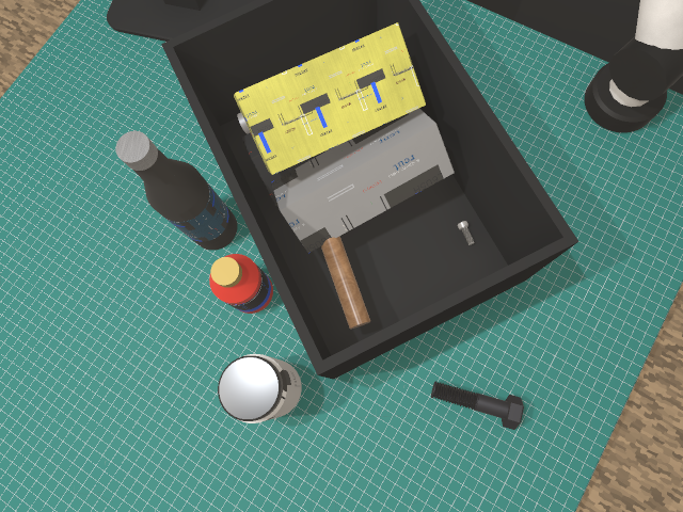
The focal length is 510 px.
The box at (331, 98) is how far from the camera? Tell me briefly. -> The box at (331, 98) sits 52.1 centimetres from the camera.
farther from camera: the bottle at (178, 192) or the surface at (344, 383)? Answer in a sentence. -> Of the bottle at (178, 192) and the surface at (344, 383), the more distant from the viewpoint is the surface at (344, 383).
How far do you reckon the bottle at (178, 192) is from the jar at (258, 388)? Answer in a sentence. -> Measured point to point, the bottle at (178, 192) and the jar at (258, 388) are 20.6 centimetres apart.
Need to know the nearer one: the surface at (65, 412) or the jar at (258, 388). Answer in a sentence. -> Of the surface at (65, 412) and the jar at (258, 388), the camera is closer to the jar at (258, 388).
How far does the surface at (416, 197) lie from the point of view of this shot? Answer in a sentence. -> The estimated depth of the surface at (416, 197) from the camera is 65.4 centimetres.
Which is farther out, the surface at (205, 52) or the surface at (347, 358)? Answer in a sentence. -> Seen from the camera, of the surface at (205, 52) and the surface at (347, 358) the further one is the surface at (205, 52).
